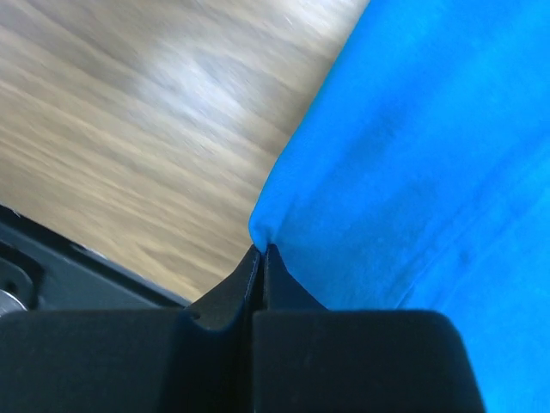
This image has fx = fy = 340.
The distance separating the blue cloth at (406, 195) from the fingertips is 6.4 cm.
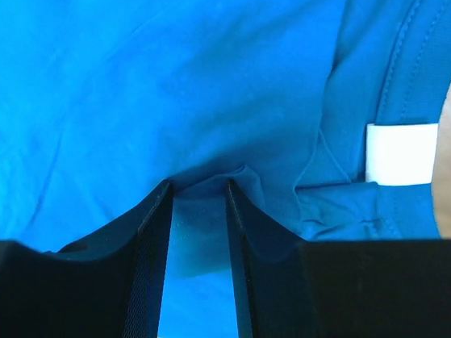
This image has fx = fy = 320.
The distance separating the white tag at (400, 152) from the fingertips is 8.6 cm.
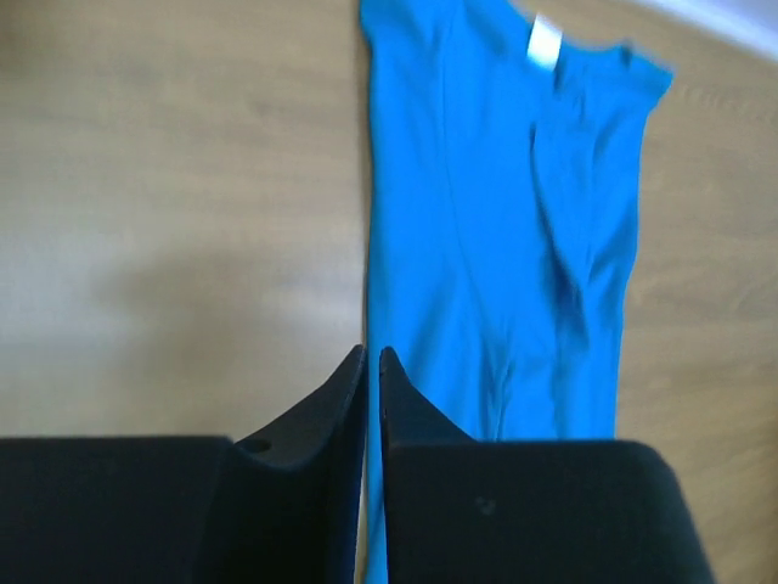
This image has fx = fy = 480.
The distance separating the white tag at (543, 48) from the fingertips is 28.3 cm.
